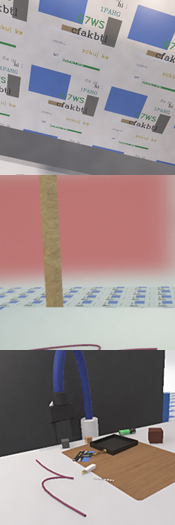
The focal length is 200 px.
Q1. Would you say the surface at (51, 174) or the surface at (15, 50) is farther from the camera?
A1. The surface at (15, 50).

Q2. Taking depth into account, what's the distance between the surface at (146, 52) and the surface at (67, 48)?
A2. 297 mm.

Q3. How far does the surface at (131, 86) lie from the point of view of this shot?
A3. 822 mm.

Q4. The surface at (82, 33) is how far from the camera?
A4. 753 mm.

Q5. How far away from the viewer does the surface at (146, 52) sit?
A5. 750 mm.

